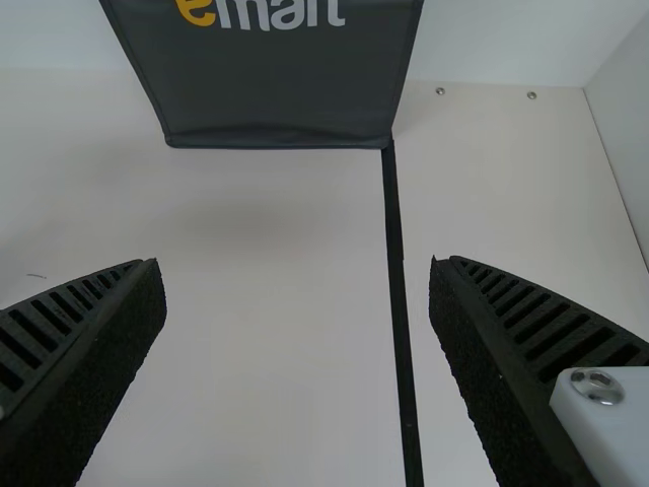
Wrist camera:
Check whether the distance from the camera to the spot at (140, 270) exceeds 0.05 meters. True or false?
True.
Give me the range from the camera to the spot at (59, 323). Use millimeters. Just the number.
82
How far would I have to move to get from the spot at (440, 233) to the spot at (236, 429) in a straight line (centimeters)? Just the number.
31.6
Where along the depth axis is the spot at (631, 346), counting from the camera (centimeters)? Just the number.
7.2
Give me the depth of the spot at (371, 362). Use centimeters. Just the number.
42.1
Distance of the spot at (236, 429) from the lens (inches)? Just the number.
15.2
